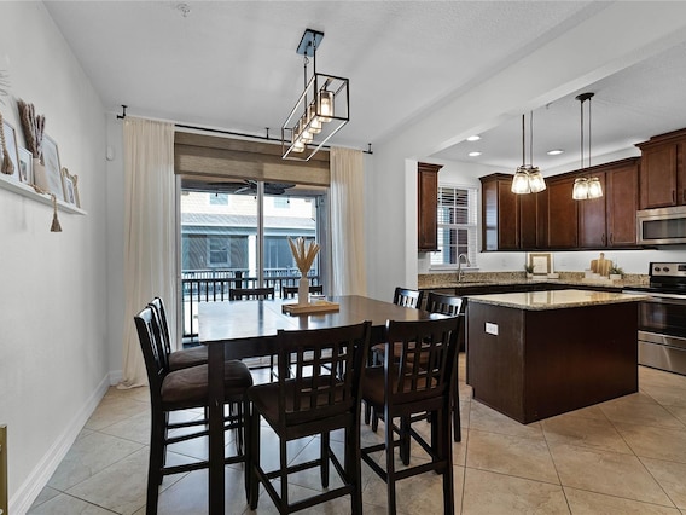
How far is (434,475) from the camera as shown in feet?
7.03

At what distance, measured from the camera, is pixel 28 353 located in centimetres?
197

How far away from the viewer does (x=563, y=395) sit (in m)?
2.96

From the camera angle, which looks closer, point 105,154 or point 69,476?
point 69,476

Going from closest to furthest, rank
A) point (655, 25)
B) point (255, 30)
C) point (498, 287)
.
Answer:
point (655, 25), point (255, 30), point (498, 287)

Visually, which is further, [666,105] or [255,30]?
[666,105]

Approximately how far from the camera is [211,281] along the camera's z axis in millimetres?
4757

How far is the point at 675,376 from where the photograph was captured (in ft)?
12.6

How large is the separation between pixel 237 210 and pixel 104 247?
1446 millimetres

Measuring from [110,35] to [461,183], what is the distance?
4646mm

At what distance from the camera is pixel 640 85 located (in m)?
3.11

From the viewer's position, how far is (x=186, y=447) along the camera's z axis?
2520 mm

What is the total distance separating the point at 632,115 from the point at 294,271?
416 cm

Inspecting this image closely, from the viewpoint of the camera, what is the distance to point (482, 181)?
579 centimetres

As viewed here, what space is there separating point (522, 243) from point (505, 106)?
129 inches

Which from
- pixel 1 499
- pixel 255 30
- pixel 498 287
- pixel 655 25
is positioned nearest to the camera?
pixel 1 499

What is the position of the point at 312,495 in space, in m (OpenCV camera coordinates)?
(-0.16, 1.24, 1.98)

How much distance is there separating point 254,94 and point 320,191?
5.71 feet

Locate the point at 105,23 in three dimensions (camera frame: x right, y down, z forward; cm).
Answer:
(-148, -146, 241)

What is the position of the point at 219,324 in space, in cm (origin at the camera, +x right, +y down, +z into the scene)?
(-68, 37, 211)

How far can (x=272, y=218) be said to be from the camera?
4759 mm

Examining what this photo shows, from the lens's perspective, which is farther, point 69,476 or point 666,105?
point 666,105

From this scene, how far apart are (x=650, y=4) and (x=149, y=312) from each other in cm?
311
